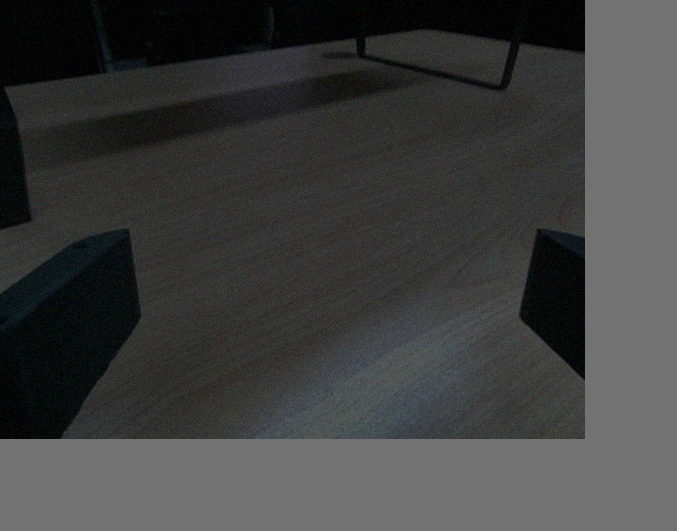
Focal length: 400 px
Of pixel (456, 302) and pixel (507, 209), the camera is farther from pixel (507, 209).
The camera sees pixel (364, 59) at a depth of 73.6 cm.
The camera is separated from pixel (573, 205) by 29.1 cm.
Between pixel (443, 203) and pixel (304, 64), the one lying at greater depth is pixel (304, 64).
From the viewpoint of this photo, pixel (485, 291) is 21.5 cm away.
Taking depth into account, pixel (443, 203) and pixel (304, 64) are 49.1 cm apart.
